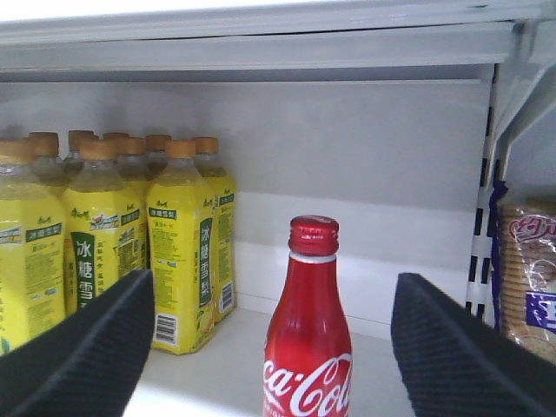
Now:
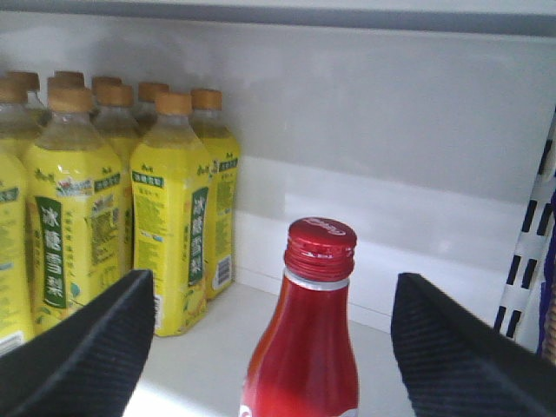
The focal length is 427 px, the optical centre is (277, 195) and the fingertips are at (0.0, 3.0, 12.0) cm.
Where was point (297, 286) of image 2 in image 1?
[299, 262]
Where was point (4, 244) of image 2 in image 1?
[50, 272]
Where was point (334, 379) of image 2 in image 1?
[331, 329]
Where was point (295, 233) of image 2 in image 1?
[296, 224]
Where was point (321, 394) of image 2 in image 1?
[323, 341]
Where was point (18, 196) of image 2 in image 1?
[61, 230]
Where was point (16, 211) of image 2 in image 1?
[60, 243]
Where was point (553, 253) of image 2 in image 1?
[497, 248]
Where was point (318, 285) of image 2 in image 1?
[314, 259]
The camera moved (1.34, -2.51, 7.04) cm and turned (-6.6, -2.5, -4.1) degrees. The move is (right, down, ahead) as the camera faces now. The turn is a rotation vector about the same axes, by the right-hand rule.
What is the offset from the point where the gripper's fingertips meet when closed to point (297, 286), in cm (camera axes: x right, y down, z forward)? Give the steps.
Match in image 1: (299, 262)
Lens distortion: small
With the camera's turn undone = (299, 262) rotated by (6.6, 2.5, 4.1) degrees = (314, 214)
Shift in y = 214 - 286 = -72 px
Pixels from centre = 214 - 195 = 19 px
Depth = (focal length * move down - pixels from centre * move ahead) / shift = (427 * (-2.51) - 19 * 7.04) / (-72) = (-1071.77 - 133.76) / (-72) = -1205.53 / (-72) = 16.7 cm
Right of the camera = (x - centre x) * depth / focal length = (297 - 277) * 16.7 / 427 = 0.8 cm
Down from the camera = (y - centre y) * depth / focal length = (286 - 195) * 16.7 / 427 = 3.6 cm
Offset = (right, down, depth) - fingertips = (0.8, 3.6, 16.7) - (0.0, 3.0, 12.0) = (0.8, 0.6, 4.7) cm
If I closed now, would that point be between the fingertips? no
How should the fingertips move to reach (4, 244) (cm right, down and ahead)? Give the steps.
Match in image 1: (50, 272)
Lens distortion: small
With the camera's turn undone = (50, 272) rotated by (6.6, 2.5, 4.1) degrees = (73, 206)
Shift in x = 73 - 4 = 69 px
Pixels from centre = 73 - 277 = -204 px
Depth = (focal length * move right - pixels from centre * move ahead) / shift = (427 * 1.34 - (-204) * 7.04) / 69 = (572.18 - (-1436.16)) / 69 = 2008.34 / 69 = 29.1 cm
Right of the camera ~ -18.4 cm
Down from the camera ~ 3.3 cm
Offset = (right, down, depth) - fingertips = (-18.4, 3.3, 29.1) - (0.0, 3.0, 12.0) = (-18.4, 0.3, 17.1) cm
If I closed now, would that point be between the fingertips? no
